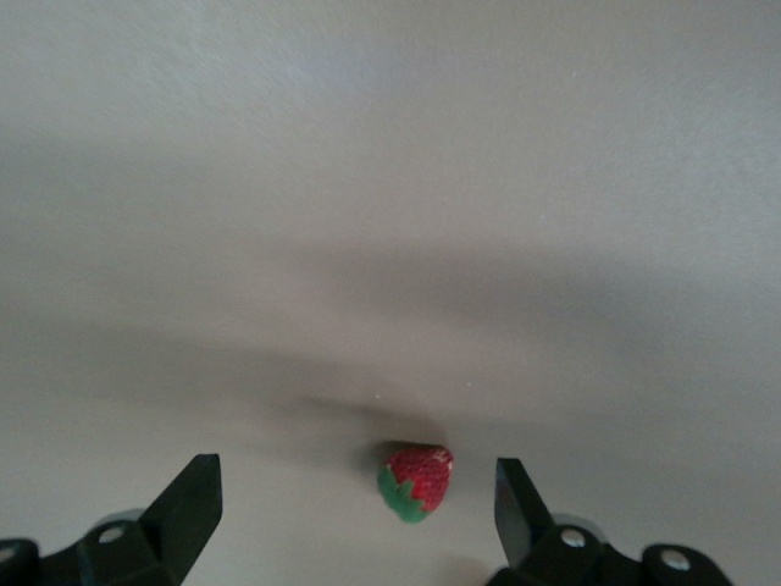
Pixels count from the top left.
In the eye-in-hand camera, how far vertically is the strawberry at pixel 413,479 from the gripper's approach line? Reply in plain English. Answer: The end-effector-frame vertical offset from the gripper line to the strawberry at pixel 413,479 comes out to 26 mm down.
How far should you strafe to line up with the strawberry at pixel 413,479? Reply in plain English. Answer: To be in line with the strawberry at pixel 413,479, the fingertips should slide 20 mm right.
Quick check: fingertips to the strawberry at pixel 413,479, along the approach axis, how far? Reply in plain English. Answer: Counting only the direction the gripper points, the strawberry at pixel 413,479 is ahead of the jaw tips by 41 mm.
